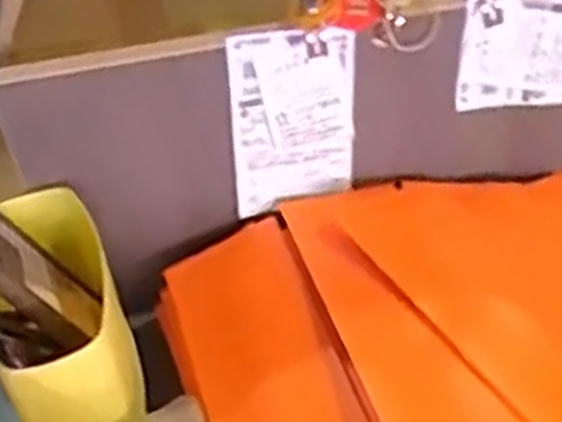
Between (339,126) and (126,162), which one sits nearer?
(339,126)

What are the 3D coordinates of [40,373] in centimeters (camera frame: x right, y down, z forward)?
(-12.1, 8.2, 46.8)

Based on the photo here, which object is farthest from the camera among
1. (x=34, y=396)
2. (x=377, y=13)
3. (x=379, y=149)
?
(x=379, y=149)

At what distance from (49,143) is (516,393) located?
35.1 centimetres

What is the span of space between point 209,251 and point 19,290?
0.125m

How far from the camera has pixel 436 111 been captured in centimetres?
58.0

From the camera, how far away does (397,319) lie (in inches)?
19.95

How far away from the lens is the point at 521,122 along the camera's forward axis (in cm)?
59.5

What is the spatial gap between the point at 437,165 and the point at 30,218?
0.265 metres

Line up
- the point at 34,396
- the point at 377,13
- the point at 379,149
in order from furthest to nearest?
the point at 379,149 > the point at 377,13 > the point at 34,396

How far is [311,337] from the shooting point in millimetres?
504

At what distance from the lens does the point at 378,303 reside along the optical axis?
1.686 feet

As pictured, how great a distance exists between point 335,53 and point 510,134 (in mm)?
137

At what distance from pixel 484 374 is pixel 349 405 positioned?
74mm

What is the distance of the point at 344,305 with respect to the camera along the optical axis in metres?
0.513

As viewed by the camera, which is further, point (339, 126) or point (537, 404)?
point (339, 126)

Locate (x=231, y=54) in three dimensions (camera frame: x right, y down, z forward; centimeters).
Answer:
(-2.9, -9.1, 54.0)

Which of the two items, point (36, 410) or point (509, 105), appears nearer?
point (36, 410)

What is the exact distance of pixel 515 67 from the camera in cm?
56.5

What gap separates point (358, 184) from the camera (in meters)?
0.609

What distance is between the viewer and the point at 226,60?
1.787 feet

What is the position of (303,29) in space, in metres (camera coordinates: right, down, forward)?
(0.014, -0.106, 0.536)

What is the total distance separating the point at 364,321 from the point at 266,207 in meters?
0.134
